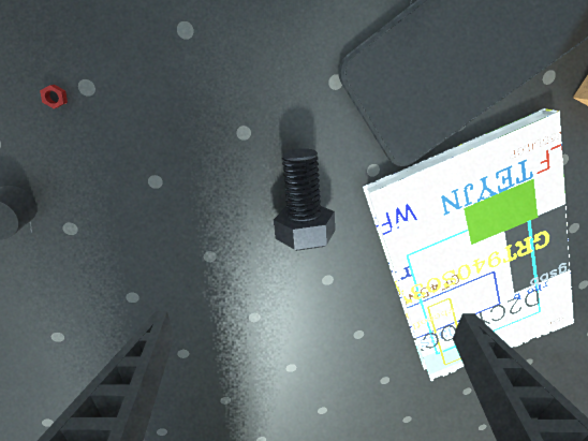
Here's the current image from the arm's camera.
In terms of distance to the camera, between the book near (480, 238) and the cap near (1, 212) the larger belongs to the book.
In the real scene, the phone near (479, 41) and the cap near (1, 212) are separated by 26.0 cm, point to point.
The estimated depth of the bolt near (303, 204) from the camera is 19.4 cm.
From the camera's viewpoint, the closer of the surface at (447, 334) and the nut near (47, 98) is the nut near (47, 98).
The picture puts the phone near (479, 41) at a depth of 18.8 cm.
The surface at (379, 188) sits 21.7 cm from the camera.
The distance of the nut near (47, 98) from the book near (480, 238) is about 26.2 cm.
